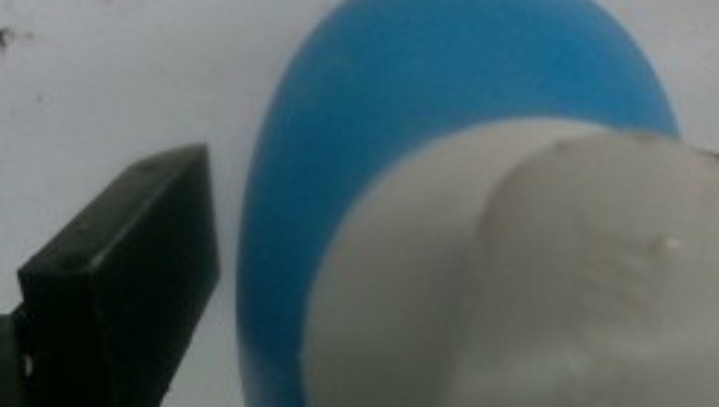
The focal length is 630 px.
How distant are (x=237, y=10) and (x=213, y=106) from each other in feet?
0.115

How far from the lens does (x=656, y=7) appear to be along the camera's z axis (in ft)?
0.731

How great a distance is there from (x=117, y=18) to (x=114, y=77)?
0.067ft

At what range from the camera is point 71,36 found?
22.2 centimetres

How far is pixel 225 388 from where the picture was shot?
0.238 metres

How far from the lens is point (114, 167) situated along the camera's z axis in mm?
227

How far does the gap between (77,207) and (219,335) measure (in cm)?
6.9

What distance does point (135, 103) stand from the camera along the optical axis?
225 millimetres

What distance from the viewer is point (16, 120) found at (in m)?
0.226

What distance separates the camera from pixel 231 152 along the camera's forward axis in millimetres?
228

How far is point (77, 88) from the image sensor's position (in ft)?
0.736

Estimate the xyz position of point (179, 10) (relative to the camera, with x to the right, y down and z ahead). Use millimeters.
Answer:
(-64, -69, 221)

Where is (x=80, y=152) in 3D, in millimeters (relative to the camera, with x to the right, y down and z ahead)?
(-100, -18, 227)

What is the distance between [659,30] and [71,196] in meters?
0.221

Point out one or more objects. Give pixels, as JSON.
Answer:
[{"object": "white cap", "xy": [545, 306]}]
